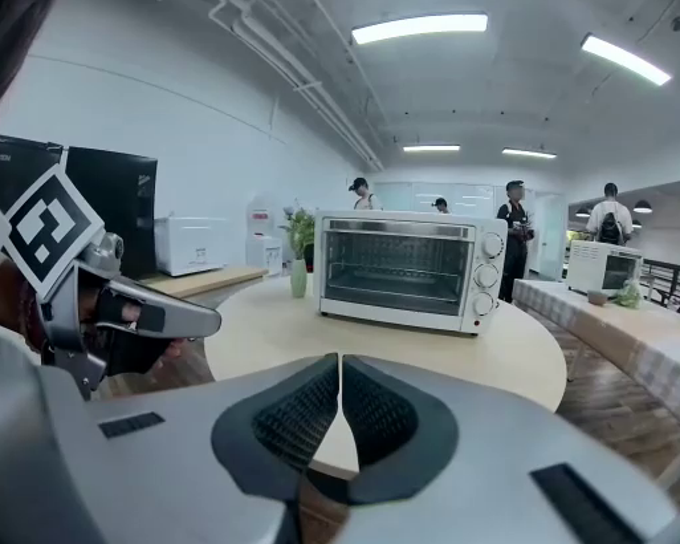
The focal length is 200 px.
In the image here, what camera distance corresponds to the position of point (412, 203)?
516.6cm

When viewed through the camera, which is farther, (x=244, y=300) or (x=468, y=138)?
(x=468, y=138)

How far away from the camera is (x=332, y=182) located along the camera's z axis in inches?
153.93

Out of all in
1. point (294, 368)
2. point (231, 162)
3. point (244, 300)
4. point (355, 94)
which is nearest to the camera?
point (294, 368)

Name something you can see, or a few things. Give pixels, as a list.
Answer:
- toaster oven [408,267]

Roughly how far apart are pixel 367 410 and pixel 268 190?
9.188 ft

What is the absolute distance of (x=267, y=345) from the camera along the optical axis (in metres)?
0.405

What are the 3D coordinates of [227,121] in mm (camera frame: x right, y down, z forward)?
(-1223, -1593, 1664)

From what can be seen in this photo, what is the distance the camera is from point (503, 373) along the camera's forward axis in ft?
0.984

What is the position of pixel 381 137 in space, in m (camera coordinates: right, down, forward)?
(1.136, -3.685, 4.795)

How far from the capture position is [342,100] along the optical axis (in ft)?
10.197

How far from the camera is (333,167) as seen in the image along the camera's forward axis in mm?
3887

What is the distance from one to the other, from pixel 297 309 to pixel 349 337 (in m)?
0.203

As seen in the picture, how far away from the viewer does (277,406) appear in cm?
6.5

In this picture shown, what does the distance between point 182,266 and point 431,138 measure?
235.99 inches

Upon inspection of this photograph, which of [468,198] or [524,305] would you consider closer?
[524,305]

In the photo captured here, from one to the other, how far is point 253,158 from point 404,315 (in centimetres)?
253.4

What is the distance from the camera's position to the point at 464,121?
367.7 cm
